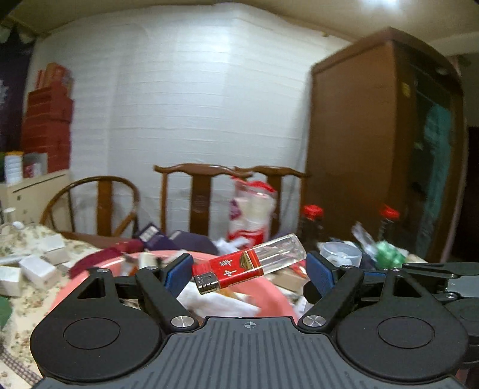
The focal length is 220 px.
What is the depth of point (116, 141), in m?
1.294
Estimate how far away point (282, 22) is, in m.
1.300
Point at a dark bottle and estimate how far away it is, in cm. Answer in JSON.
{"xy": [311, 214], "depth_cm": 62.3}
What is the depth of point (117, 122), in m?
1.263
